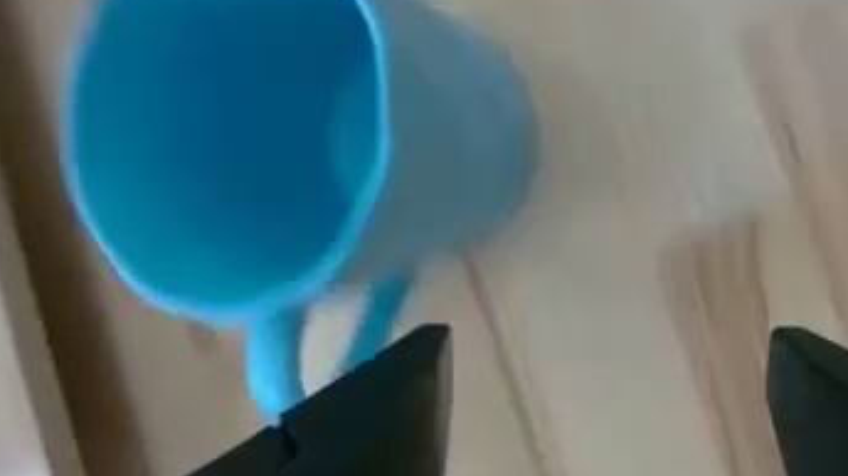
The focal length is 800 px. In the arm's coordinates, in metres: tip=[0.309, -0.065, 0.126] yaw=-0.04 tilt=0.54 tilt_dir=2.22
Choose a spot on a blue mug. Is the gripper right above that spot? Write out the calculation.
Blue mug: at (274, 139)
Spot straight below the gripper: (732, 310)
Offset right in the picture ≈ -0.125 m
Offset up in the picture ≈ 0.050 m
Picture right, in the arm's axes = (cos(yaw), sin(yaw)) = (cos(-0.04), sin(-0.04)) = (0.999, -0.040)
Picture up, in the arm's axes = (-sin(yaw), cos(yaw)) = (0.040, 0.999)
Move = offset right · picture right + offset up · picture up = -0.125 · (0.999, -0.040) + 0.050 · (0.040, 0.999) = (-0.123, 0.055) m
Goal = tip + move = (0.309, -0.065) + (-0.123, 0.055) = (0.186, -0.010) m
Distance to move = √((-0.123)² + 0.055²) = 0.135 m
Lined up (within 0.02 m)? 0.135 ≥ 0.02, so no
